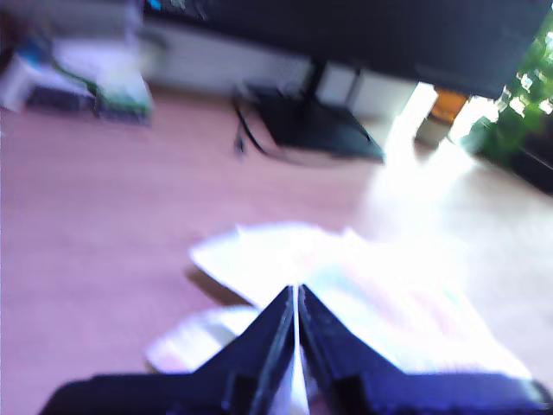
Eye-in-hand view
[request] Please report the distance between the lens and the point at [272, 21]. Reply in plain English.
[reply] From where the picture was taken, the point at [272, 21] is about 0.45 meters away.
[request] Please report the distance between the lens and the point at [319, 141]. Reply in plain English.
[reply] From where the picture was taken, the point at [319, 141] is about 0.53 meters away.
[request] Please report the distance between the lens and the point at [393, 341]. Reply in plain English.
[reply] From where the picture was taken, the point at [393, 341] is about 0.29 meters away.
